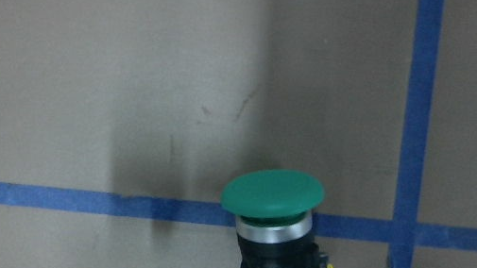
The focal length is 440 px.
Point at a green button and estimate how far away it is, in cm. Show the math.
Location: (279, 192)
Opposite edges: (222, 193), (323, 193)
Apparent span = 323 − 222 = 101 px
True span ≈ 4.0 cm
Distance = focal length × true span / apparent span = 440 × 4.0 / 101 = 17.4 cm
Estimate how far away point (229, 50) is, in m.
0.179
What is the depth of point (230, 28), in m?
0.178
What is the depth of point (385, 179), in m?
0.183
